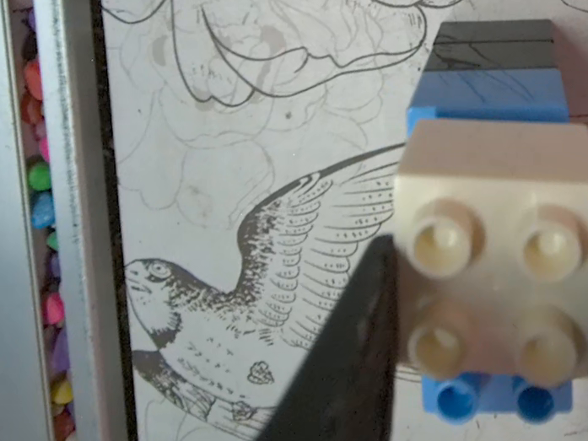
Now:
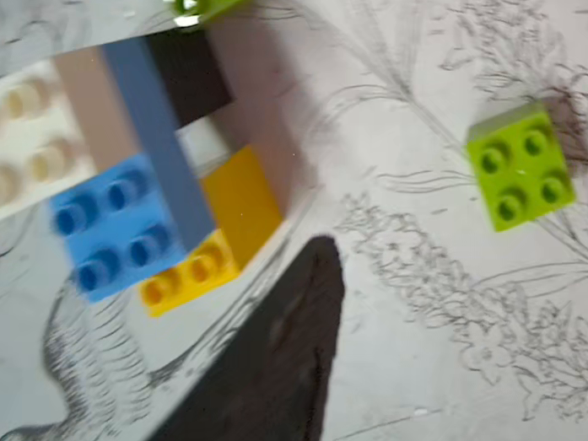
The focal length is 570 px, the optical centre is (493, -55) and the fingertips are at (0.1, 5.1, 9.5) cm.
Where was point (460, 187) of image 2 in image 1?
out of view
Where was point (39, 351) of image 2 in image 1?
[243, 216]
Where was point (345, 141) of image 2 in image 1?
out of view
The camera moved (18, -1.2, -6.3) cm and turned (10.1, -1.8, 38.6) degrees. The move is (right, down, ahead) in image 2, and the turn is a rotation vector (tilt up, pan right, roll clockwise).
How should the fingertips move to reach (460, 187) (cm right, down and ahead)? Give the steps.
In image 1: out of view, so can't triangulate
Depth ~ 22.1 cm
Right of the camera ~ -1.3 cm
Down from the camera ~ 8.8 cm
Offset = (right, down, depth) - fingertips = (-1.3, 8.8, 22.1) - (0.1, 5.1, 9.5) = (-1.4, 3.7, 12.6) cm
Between the fingers? no
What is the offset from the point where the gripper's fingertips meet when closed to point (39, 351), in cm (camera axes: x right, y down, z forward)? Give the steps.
In image 1: (243, 216)
Lens distortion: small
With the camera's turn undone = (243, 216) rotated by (-10.1, 1.8, -38.6) degrees = (517, 451)
Shift in x = 517 - 39 = 478 px
Pixels from centre = 517 - 493 = 24 px
Depth = (focal length * move right - pixels from centre * move ahead) / shift = (570 * 18 - 24 * (-6.3)) / 478 = (10260 - (-151.2)) / 478 = 10411.2 / 478 = 21.8 cm
Right of the camera ~ -17.4 cm
Down from the camera ~ 14.6 cm
Offset = (right, down, depth) - fingertips = (-17.4, 14.6, 21.8) - (0.1, 5.1, 9.5) = (-17.5, 9.5, 12.3) cm
Between the fingers? no
